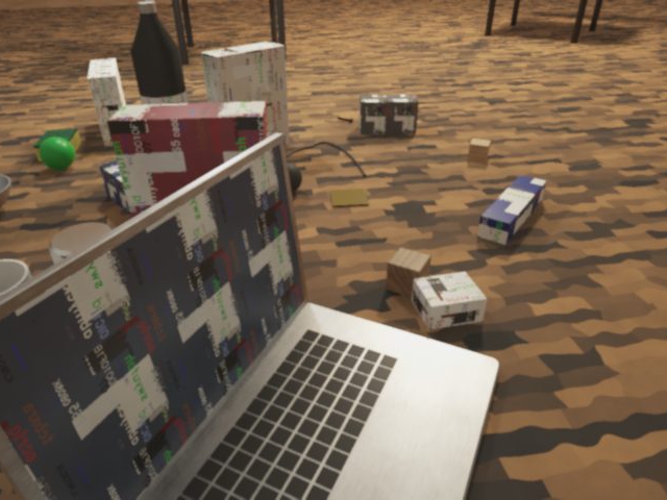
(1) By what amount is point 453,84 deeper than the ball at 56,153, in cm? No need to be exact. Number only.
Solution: 60
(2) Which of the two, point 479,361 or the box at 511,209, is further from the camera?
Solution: box at 511,209
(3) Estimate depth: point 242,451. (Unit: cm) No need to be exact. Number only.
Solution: 44
